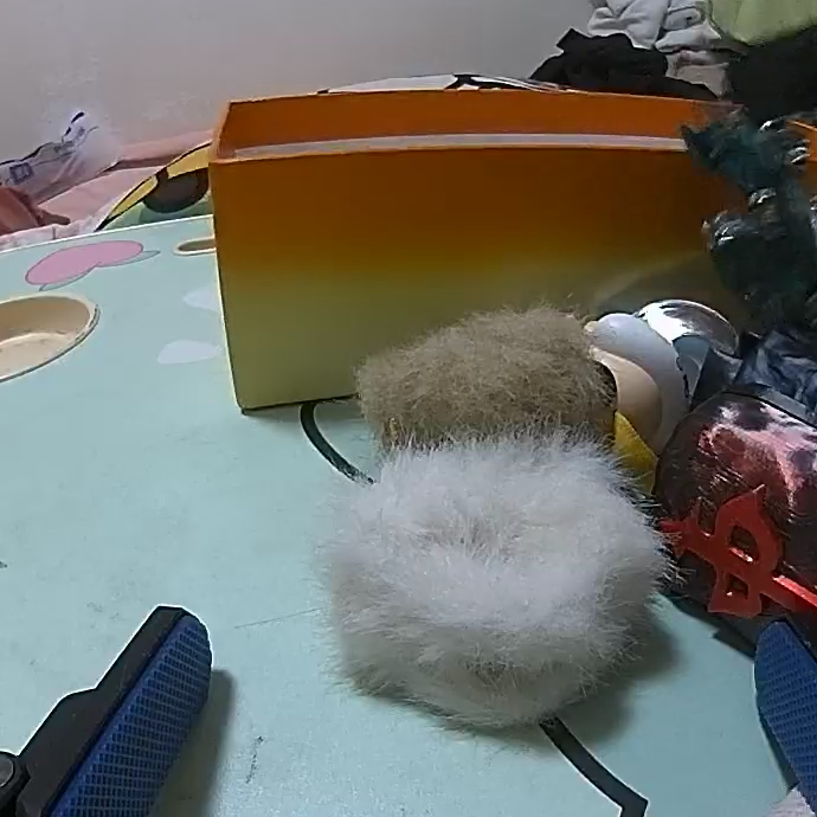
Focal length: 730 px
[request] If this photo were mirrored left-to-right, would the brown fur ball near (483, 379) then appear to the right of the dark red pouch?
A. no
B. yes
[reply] B. yes
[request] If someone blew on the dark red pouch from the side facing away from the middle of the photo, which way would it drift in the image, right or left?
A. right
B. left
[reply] B. left
